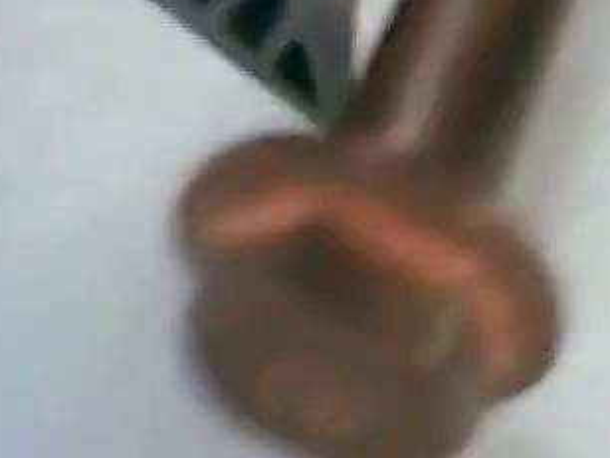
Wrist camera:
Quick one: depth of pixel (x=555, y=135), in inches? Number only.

5.0

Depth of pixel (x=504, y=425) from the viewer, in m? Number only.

0.152

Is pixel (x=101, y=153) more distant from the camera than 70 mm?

Yes.

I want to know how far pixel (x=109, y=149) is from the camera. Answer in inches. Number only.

5.5

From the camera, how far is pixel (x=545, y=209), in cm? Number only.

13.3

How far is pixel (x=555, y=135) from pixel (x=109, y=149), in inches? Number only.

2.6

